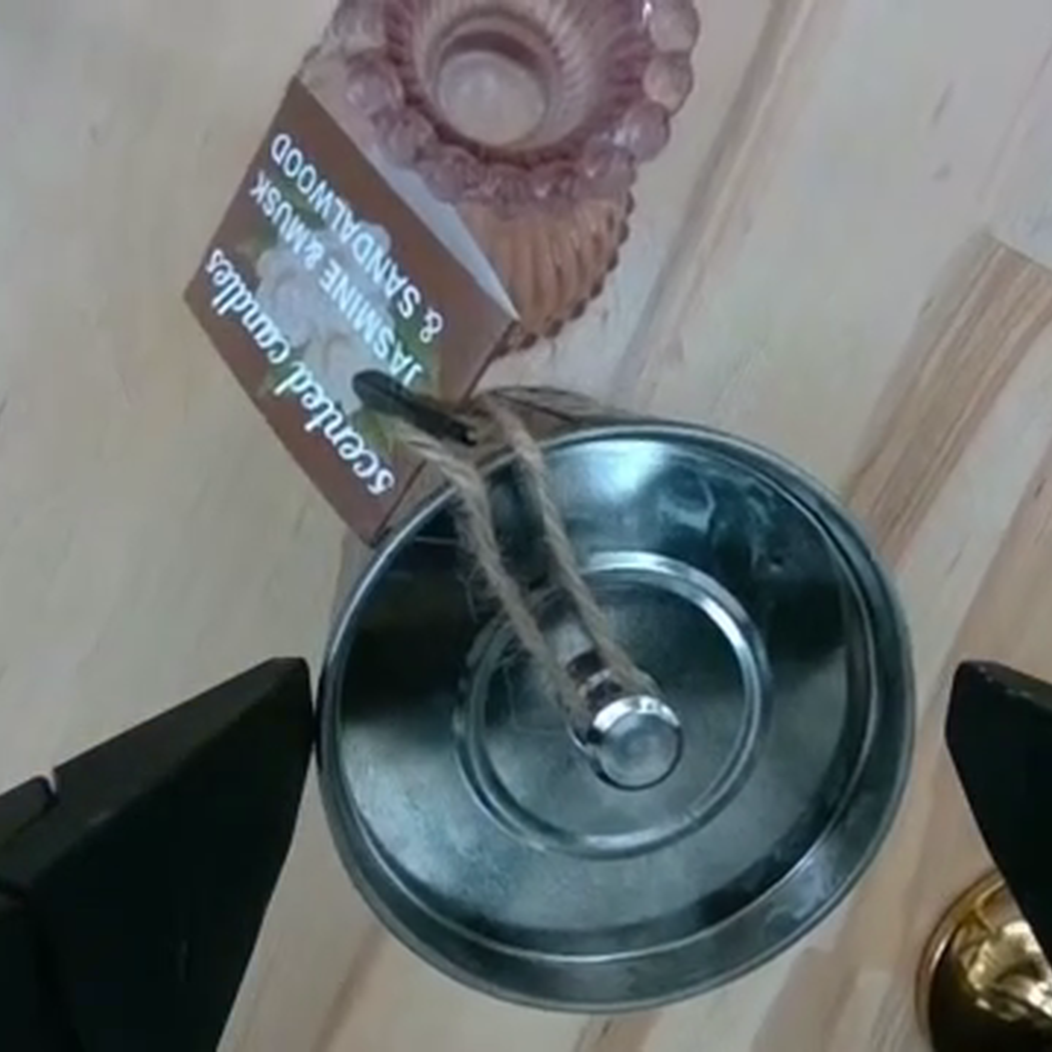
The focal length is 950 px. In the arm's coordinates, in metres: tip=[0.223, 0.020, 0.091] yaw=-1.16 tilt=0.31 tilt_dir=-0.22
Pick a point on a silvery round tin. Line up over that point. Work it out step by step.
Silvery round tin: pixel (618, 717)
Going straight down, the gripper lands at: (639, 700)
Offset right in the image ≈ -0.006 m
Offset up in the image ≈ 0.001 m
Image right, in the arm's axes = (cos(yaw), sin(yaw)) = (cos(-1.16), sin(-1.16)) = (0.399, -0.917)
Image up, in the arm's axes = (-sin(yaw), cos(yaw)) = (0.917, 0.399)
Move = offset right × image right + offset up × image up = -0.006 × (0.399, -0.917) + 0.001 × (0.917, 0.399) = (-0.001, 0.006) m
Goal = tip + move = (0.223, 0.020) + (-0.001, 0.006) = (0.222, 0.026) m
Distance to move = √((-0.001)² + 0.006²) = 0.006 m
Lined up before moving (within 0.02 m)? 0.006 < 0.02, so yes
